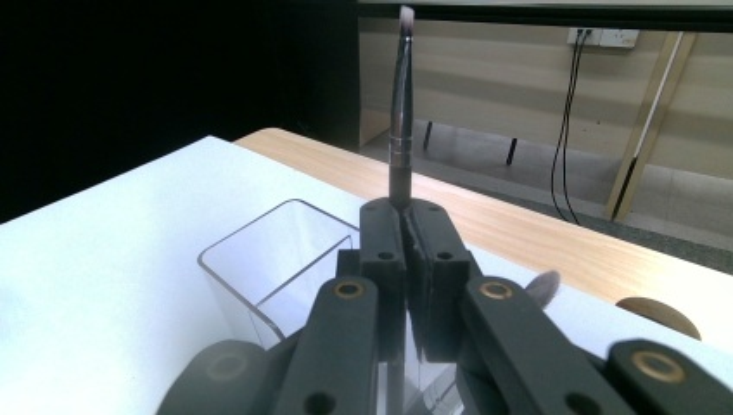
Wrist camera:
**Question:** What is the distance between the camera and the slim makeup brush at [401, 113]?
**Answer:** 0.08 m

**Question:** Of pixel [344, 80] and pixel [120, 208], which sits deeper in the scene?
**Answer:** pixel [344, 80]

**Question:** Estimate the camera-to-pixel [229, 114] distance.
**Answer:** 1.31 m

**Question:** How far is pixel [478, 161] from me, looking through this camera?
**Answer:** 1.81 m

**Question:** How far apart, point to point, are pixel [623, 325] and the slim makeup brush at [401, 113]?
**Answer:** 0.24 m

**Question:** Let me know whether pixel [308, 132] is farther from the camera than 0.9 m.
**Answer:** yep

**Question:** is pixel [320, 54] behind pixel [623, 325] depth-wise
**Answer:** yep

